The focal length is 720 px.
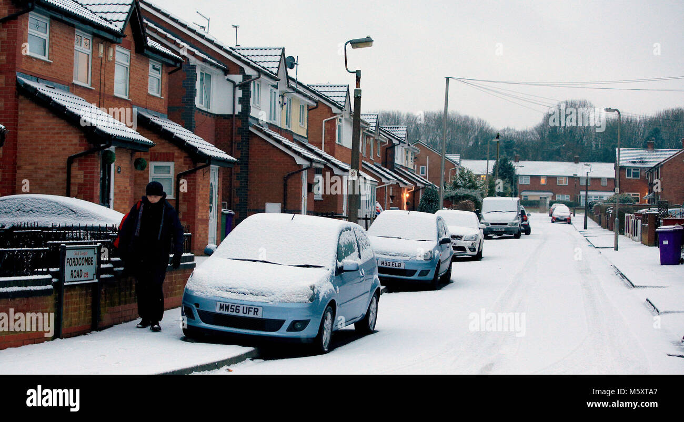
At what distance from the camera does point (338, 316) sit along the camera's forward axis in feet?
29.1

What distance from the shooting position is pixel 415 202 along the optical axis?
61281mm

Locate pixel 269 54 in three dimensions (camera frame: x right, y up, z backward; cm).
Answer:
(-313, 679, -3122)

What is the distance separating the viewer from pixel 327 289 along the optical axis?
8445 mm

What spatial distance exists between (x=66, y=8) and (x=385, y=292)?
9.83 m

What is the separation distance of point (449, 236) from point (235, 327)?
1052 centimetres

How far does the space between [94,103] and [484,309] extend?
11398 millimetres

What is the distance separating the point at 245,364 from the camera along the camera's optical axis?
758cm

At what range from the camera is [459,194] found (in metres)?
53.4

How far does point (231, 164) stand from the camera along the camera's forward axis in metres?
23.5

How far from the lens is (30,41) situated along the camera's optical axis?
16.2m

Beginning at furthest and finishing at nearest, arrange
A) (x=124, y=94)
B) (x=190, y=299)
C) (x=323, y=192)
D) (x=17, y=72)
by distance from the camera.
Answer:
1. (x=323, y=192)
2. (x=124, y=94)
3. (x=17, y=72)
4. (x=190, y=299)

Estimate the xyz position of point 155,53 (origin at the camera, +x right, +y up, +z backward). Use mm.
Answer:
(-5578, 4705, -21547)

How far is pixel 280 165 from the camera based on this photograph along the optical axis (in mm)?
28516

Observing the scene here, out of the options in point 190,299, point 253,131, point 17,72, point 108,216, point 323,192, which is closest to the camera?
point 190,299

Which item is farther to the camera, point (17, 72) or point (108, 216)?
point (17, 72)

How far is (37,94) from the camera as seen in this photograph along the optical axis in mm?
15805

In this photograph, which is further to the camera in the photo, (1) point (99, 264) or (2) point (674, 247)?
(2) point (674, 247)

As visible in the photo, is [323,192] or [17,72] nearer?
[17,72]

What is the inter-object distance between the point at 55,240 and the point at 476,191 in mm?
48187

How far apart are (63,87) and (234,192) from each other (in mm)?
11837

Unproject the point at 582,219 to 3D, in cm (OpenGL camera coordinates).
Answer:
(2548, -95, -7644)

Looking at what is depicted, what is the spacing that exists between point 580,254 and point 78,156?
67.3 ft
